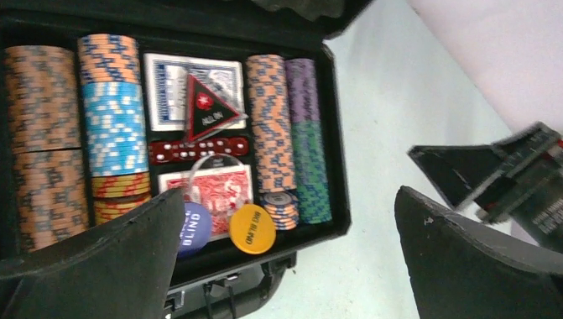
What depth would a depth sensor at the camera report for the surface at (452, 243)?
roughly 9.5 cm

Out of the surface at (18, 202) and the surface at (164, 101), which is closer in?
the surface at (18, 202)

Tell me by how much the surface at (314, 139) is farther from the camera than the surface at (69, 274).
roughly 31.4 cm

